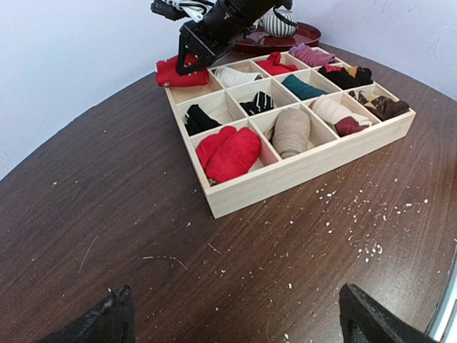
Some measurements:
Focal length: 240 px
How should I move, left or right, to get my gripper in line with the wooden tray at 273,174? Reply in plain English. Right.
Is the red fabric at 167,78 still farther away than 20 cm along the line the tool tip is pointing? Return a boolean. true
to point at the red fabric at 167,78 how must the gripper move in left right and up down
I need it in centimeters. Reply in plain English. Move the gripper 11.8 cm to the left and 8.4 cm up.
